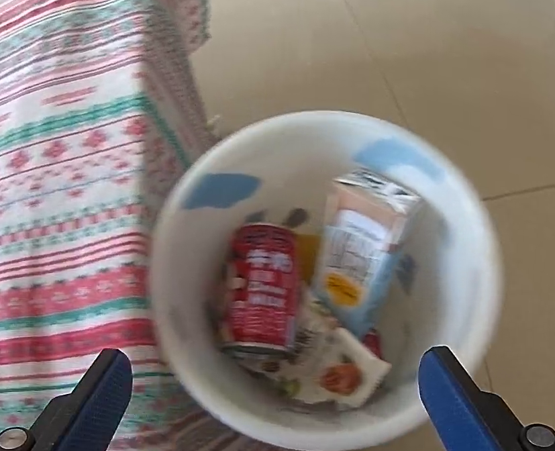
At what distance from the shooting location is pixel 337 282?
274 millimetres

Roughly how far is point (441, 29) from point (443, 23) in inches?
0.88

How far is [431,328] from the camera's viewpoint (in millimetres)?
254

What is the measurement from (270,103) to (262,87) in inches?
1.52

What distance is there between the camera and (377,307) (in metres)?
0.273

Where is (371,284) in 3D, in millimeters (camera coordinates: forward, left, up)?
(259, -60, -37)

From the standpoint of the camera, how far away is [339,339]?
0.261 m

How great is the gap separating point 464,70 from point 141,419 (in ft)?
2.371

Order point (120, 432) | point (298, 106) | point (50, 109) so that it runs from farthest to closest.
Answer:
point (298, 106)
point (50, 109)
point (120, 432)

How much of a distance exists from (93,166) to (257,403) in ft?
0.549

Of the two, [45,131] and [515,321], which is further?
[515,321]

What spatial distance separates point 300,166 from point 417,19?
2.051 ft

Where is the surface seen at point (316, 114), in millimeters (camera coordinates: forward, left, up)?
(238, -23, 66)

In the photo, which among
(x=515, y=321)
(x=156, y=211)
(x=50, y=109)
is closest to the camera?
(x=156, y=211)

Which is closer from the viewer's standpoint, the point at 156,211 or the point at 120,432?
the point at 120,432

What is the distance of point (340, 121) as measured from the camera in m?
0.238

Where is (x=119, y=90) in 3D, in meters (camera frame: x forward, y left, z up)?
(0.255, 0.107, 0.092)

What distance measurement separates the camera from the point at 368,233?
0.245 meters

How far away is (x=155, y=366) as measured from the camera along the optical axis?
0.615ft

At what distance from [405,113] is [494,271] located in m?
0.474

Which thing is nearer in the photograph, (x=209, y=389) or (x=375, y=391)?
(x=209, y=389)

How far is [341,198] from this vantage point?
9.77 inches

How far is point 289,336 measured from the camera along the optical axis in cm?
25.3
